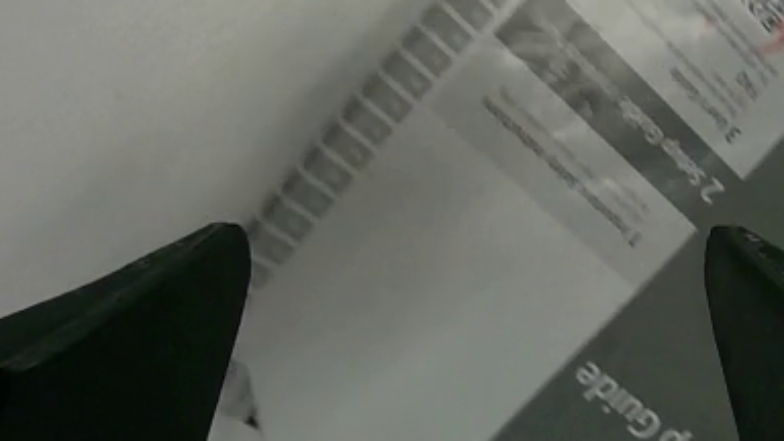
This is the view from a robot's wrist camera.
gripper pushed 40 mm where it points... still short of the grey-and-white setup guide booklet at (x=719, y=23)?
yes
To grab the grey-and-white setup guide booklet at (x=719, y=23), do I steer left or right?
right
